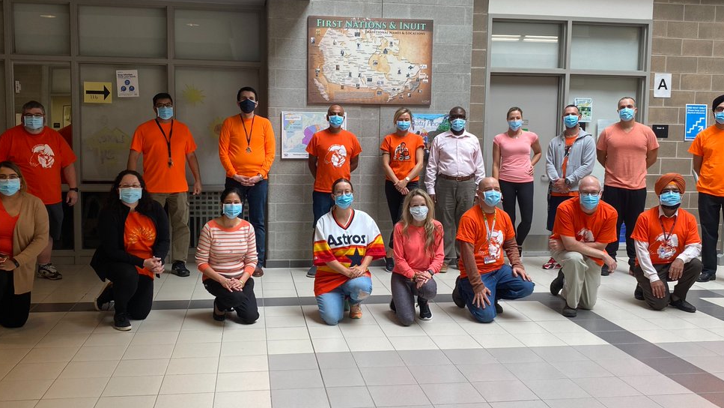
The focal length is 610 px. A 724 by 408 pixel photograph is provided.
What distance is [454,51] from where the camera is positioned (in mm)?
6828

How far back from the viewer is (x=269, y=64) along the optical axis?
647cm

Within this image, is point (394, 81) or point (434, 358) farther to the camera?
point (394, 81)

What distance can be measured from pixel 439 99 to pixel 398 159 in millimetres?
964

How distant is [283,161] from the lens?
21.6 ft

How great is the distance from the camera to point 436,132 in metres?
6.83

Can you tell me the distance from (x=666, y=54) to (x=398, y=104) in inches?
141

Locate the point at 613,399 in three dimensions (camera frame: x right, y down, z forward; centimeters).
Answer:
(134, 104, 330)

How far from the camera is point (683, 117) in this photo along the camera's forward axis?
7698 mm

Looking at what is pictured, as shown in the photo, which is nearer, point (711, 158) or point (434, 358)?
point (434, 358)

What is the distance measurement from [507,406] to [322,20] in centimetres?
465

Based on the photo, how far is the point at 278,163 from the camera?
6.58 metres

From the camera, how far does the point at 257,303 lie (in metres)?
5.03

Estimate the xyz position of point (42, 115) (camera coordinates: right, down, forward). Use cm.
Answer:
(-298, -83, 557)

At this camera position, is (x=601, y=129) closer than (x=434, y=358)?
No

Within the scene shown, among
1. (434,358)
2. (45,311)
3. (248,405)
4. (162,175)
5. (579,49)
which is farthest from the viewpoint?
(579,49)

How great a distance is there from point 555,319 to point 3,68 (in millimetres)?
6105

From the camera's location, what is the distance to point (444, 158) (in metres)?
6.39

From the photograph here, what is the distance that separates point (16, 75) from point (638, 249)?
6403 mm

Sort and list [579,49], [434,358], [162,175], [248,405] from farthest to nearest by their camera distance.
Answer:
[579,49]
[162,175]
[434,358]
[248,405]

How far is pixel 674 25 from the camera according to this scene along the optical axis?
761cm

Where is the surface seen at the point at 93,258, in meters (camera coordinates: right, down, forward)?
(-1.95, 0.40, 4.38)

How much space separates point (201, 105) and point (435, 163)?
2711 mm
